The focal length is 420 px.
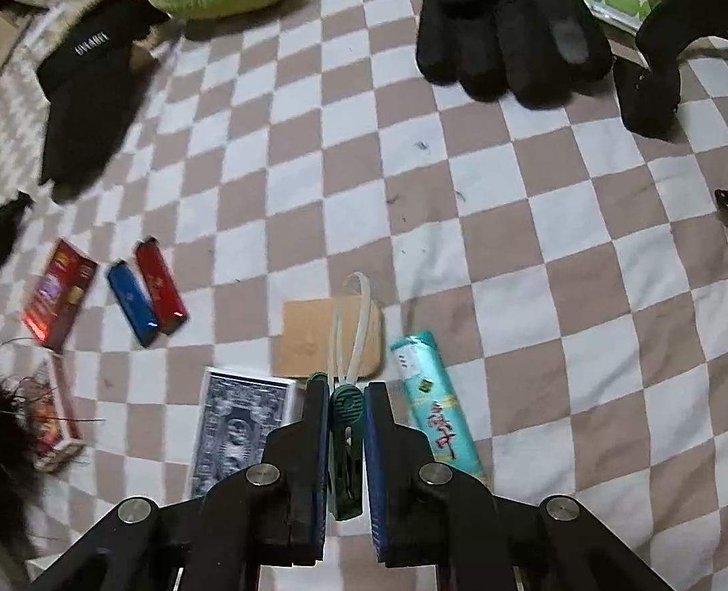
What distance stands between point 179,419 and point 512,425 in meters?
0.191

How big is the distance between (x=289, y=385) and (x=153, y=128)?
282 millimetres

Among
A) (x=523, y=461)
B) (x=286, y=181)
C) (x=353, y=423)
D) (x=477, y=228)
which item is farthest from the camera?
(x=286, y=181)

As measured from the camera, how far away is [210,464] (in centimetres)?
20.0

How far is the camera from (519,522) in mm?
68

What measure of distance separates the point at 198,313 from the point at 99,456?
0.139 metres

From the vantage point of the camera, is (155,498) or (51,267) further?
(51,267)

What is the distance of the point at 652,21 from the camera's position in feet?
0.559

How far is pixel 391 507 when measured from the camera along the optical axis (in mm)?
72

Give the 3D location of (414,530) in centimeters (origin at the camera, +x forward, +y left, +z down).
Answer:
(6.7, -1.0, 4.3)

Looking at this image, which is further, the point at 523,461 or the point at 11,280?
the point at 11,280

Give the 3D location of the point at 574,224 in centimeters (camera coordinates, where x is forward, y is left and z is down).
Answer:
(19.1, -10.8, -3.6)

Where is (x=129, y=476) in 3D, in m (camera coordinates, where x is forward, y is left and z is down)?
(0.230, 0.158, 0.124)

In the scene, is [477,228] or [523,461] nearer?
[523,461]

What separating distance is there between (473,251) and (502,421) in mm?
85

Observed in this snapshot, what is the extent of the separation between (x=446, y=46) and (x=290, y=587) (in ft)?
1.095

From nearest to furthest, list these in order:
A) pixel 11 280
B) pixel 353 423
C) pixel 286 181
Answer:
pixel 353 423 < pixel 286 181 < pixel 11 280

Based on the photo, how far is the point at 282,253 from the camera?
24.1 centimetres

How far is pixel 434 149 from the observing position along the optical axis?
0.228 meters

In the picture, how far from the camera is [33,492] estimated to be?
25.1 cm

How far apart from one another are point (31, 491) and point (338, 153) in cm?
38.8

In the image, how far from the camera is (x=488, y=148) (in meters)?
0.218

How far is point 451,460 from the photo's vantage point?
0.174 metres
